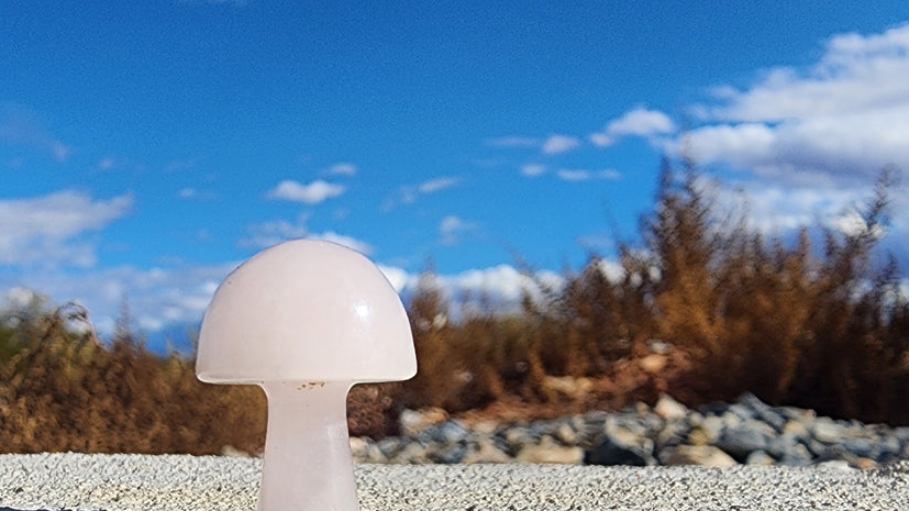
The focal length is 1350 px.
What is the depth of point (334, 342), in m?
0.15
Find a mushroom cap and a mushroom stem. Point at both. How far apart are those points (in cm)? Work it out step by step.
Mushroom cap: at (306, 320), depth: about 15.4 cm
Mushroom stem: at (308, 466), depth: about 16.5 cm
Offset across the image: about 1.7 cm
Depth offset = 16.5 - 15.4 = 1.1 cm
Total distance = sqrt(offset across the image^2 + depth offset^2) = sqrt(1.7^2 + 1.1^2) = 2.0 cm
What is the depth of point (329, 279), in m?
0.16
